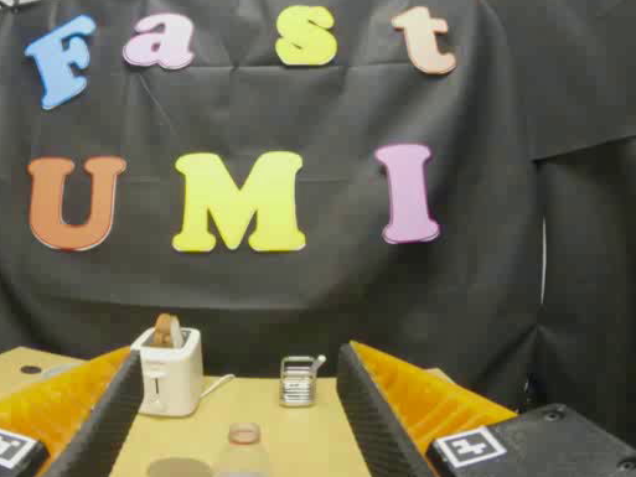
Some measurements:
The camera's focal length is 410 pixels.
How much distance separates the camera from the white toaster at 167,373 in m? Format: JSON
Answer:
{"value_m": 0.663}
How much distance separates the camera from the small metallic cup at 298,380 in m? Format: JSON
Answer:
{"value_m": 0.786}
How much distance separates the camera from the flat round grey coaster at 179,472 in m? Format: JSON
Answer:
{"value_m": 0.486}
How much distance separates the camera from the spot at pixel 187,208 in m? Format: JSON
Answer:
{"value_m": 1.040}
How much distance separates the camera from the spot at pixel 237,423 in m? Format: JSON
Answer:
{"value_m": 0.674}
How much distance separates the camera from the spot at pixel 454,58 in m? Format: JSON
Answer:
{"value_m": 1.182}
